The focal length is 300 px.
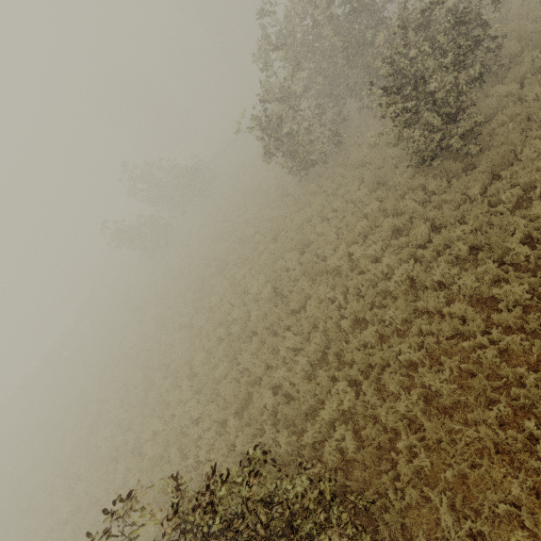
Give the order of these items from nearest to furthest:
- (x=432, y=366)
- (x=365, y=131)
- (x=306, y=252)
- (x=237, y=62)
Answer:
(x=432, y=366) → (x=306, y=252) → (x=365, y=131) → (x=237, y=62)

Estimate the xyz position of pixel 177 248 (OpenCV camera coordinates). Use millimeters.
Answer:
(-7838, -1859, 25870)

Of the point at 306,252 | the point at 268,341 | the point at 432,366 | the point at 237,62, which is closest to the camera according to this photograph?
the point at 432,366

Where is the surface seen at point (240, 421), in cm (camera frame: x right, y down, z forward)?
(-96, 493, 976)

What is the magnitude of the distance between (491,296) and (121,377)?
19.2 metres

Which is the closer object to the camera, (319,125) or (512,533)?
(512,533)

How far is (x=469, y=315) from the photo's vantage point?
6.69 metres

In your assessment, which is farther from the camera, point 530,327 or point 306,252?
point 306,252

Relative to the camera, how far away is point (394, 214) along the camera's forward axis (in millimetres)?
10924

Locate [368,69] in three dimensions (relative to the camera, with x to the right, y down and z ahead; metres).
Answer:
(4.80, -9.76, 14.69)

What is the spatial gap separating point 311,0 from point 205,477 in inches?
663

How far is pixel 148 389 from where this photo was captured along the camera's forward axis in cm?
1538

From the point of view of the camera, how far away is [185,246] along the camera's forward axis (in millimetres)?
25757

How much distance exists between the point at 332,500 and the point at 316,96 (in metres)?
17.2

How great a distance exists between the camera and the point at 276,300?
12.3m

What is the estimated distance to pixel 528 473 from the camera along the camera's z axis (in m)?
4.91

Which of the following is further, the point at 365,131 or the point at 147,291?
the point at 147,291

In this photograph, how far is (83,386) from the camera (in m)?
22.3

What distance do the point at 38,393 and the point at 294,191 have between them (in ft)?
102

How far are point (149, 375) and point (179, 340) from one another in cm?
289

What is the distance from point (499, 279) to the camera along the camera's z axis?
279 inches
